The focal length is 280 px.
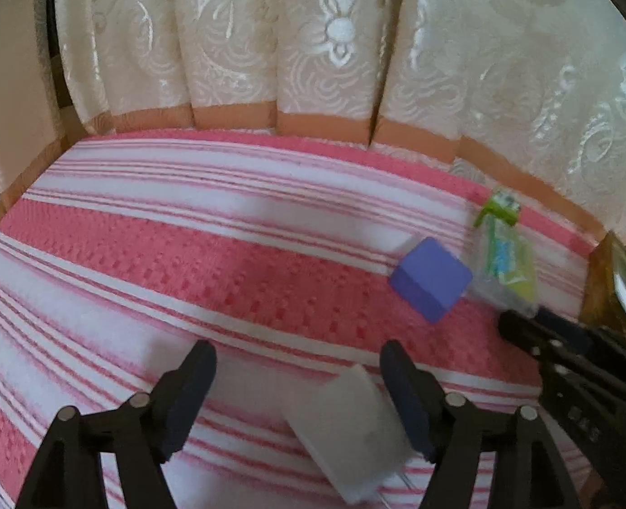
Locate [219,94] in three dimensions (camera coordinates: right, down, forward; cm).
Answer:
(-9.3, -16.8, 24.0)

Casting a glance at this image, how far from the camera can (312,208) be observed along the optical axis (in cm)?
19.7

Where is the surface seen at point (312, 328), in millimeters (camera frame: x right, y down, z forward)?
(0, 37, 136)

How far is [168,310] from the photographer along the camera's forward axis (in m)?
0.132

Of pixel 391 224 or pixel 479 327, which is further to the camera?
pixel 391 224

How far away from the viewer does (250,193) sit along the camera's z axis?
0.663 ft

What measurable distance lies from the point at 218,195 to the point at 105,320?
0.120 meters

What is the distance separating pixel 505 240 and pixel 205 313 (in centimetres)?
20.3

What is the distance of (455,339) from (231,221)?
161mm

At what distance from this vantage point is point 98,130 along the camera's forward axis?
0.270 meters

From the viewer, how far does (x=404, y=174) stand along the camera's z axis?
0.813ft

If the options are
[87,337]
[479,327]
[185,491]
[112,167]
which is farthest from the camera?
[112,167]

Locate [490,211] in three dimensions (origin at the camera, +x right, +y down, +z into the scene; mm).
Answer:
(150, -39, 197)

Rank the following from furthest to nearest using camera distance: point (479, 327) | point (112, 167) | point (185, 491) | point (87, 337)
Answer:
point (112, 167), point (479, 327), point (87, 337), point (185, 491)

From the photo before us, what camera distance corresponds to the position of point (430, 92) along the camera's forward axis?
0.200 meters

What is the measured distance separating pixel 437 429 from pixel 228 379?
3.61 inches

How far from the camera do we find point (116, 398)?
0.313ft

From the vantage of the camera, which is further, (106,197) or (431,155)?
(431,155)

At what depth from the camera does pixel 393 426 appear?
0.089m

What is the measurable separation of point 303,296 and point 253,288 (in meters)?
0.028

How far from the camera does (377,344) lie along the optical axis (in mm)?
134

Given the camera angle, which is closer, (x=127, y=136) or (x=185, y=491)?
(x=185, y=491)

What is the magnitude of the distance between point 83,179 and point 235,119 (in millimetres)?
175
